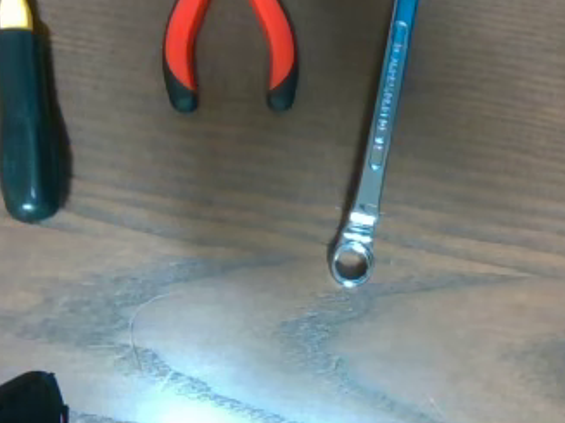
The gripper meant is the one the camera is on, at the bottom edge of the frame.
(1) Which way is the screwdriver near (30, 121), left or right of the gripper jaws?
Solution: Left, I think.
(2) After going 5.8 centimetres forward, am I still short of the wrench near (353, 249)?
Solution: Yes
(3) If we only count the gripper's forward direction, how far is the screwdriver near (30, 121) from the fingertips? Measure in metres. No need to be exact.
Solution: 0.14 metres or so.
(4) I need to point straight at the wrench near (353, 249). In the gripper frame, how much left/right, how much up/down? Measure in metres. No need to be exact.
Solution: Move 0.01 metres right and 0.05 metres down.
